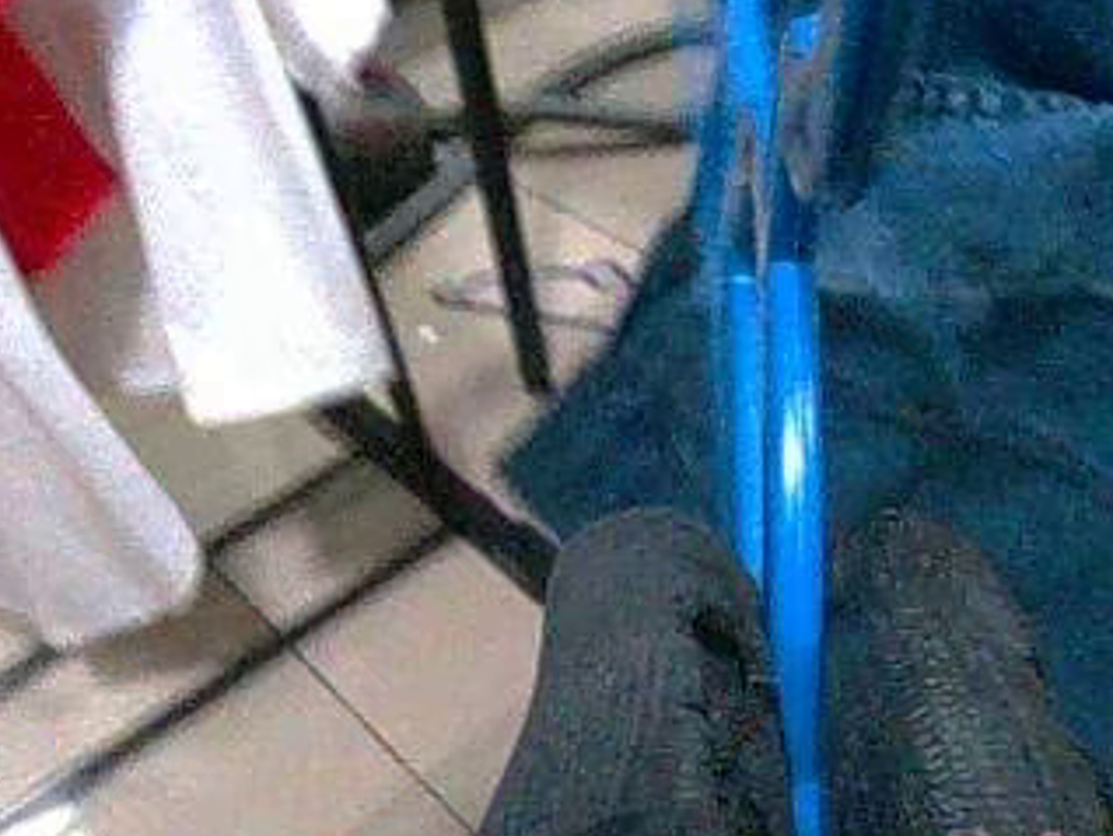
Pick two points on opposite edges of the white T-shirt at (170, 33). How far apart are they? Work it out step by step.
True span ≈ 19.3 cm
Opposite edges: (37, 45), (385, 16)
Span in the image = √((385 − 37)² + (45 − 16)²) = 349 px
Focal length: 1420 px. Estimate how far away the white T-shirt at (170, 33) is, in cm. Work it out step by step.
Distance = focal length × true span ÷ span in the image = 1420 × 19.3 ÷ 349 = 78.5 cm
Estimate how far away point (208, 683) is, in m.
1.103
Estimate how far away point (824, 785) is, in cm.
7.5
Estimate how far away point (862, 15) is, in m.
0.064
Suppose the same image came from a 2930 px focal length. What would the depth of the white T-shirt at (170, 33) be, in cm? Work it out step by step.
Distance = focal length × true span ÷ span in the image = 2930 × 19.3 ÷ 349 = 162.0 cm
